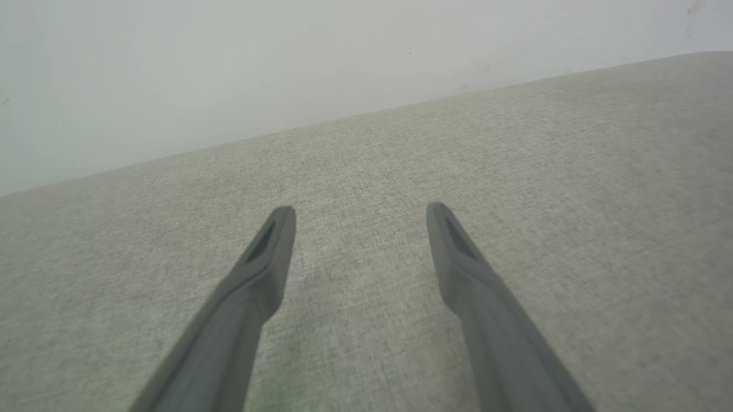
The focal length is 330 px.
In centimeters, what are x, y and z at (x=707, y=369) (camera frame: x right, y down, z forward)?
(10.2, 4.9, 9.1)

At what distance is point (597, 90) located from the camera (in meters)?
0.277

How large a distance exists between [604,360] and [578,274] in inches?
1.36

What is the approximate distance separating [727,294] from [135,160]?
544 mm

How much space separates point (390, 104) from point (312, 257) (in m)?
0.375

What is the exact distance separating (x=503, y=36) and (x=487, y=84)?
0.071 m

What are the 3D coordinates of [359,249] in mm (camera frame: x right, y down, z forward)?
(-2, 19, 148)

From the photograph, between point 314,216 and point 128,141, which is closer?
point 314,216

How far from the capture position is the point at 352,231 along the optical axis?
0.521 feet

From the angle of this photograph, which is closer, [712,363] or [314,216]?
[712,363]

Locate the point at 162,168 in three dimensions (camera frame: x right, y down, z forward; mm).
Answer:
(-153, -28, 252)

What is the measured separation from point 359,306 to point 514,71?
50.8 cm

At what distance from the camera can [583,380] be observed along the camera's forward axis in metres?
0.094

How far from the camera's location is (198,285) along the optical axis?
0.468 feet

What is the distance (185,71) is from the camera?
39.2 centimetres

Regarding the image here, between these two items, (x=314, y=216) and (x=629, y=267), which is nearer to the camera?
(x=629, y=267)

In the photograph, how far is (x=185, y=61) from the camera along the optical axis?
0.385 m

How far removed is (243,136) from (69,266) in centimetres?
31.3

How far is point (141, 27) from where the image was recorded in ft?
1.169

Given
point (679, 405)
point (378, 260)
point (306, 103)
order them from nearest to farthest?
1. point (679, 405)
2. point (378, 260)
3. point (306, 103)

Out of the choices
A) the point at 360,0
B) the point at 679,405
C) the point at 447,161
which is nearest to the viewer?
the point at 679,405

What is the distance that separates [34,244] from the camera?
0.611 feet

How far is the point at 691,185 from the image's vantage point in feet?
0.508
